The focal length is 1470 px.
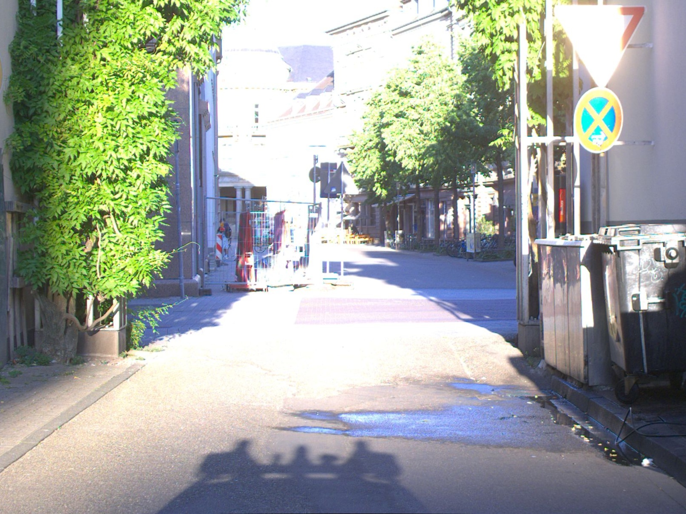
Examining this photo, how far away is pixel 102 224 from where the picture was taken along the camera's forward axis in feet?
51.2

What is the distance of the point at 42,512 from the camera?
7.65 meters

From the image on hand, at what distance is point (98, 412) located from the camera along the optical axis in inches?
452

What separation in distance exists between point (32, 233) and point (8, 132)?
1309 mm

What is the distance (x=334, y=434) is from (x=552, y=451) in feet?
5.38

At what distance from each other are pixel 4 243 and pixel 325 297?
15.9 metres

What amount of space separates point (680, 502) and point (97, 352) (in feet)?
28.6

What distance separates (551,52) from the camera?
1596cm

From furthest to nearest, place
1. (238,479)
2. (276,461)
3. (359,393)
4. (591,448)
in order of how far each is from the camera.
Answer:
1. (359,393)
2. (591,448)
3. (276,461)
4. (238,479)

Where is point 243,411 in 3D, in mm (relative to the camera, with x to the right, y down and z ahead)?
(-807, 1243, 11898)

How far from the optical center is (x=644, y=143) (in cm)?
1447

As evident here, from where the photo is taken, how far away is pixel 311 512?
7.86 metres

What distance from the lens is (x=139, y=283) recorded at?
50.1 feet

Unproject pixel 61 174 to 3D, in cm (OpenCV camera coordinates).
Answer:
(-289, -85, 1507)

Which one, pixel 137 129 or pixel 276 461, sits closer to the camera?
pixel 276 461

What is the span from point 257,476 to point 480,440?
2440 millimetres

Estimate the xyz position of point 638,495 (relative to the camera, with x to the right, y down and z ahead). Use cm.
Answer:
(167, 134, 833)

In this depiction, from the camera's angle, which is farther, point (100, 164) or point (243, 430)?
point (100, 164)

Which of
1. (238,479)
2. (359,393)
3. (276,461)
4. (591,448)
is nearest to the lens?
(238,479)

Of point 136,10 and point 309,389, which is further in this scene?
point 136,10

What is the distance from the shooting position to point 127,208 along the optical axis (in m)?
15.1

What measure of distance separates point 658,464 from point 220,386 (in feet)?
16.2

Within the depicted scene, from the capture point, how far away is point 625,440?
34.7 feet
